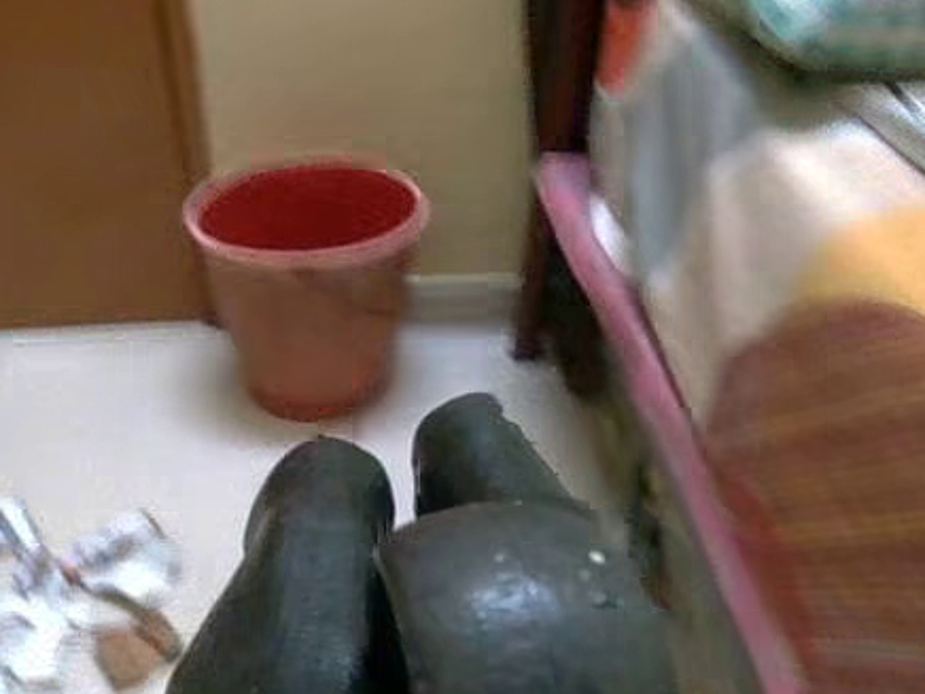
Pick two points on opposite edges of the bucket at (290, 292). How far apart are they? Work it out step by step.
Physical span ≈ 27.7 cm
Edge pixels: (220, 318), (419, 246)
Apparent span = sqrt((419 - 220)^2 + (318 - 246)^2) = 212 px
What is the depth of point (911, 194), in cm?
53.5
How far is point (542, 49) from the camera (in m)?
1.042
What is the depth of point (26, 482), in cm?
114.3
